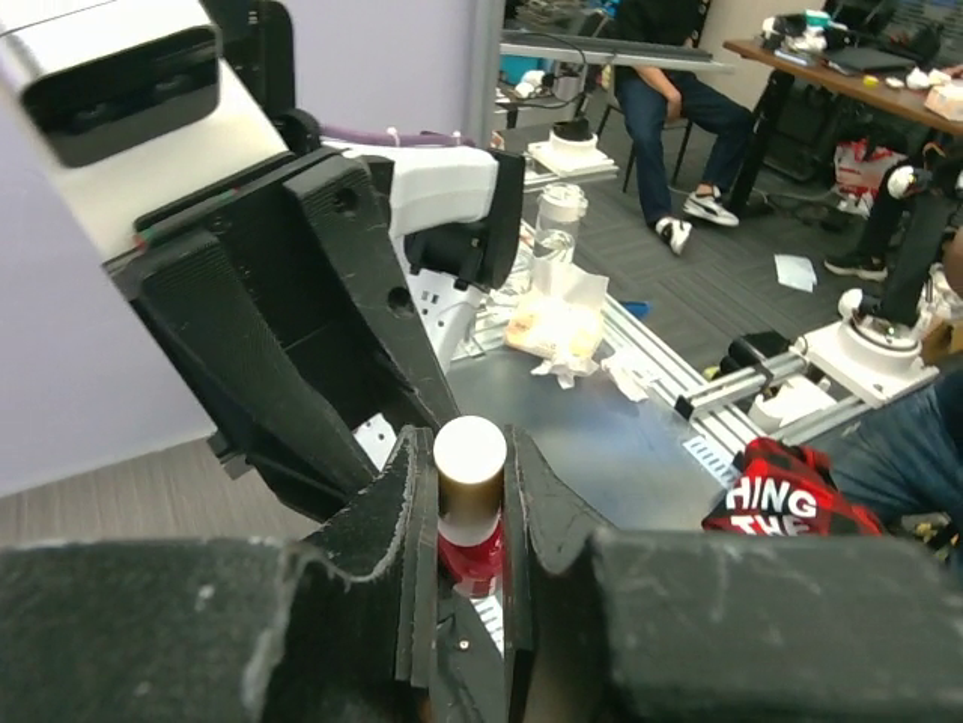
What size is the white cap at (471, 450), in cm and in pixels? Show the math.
Actual size ≈ 1.5 cm
Edges: (434, 450), (506, 450)
Apparent size = 506 − 434 = 72 px
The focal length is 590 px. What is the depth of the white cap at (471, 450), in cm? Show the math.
Distance = focal length × actual size / apparent size = 590 × 1.5 / 72 = 12.3 cm
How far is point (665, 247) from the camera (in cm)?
294.5
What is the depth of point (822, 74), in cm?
235.4
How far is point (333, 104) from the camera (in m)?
0.614
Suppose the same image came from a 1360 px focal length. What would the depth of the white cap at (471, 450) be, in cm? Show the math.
Distance = focal length × actual size / apparent size = 1360 × 1.5 / 72 = 28.3 cm
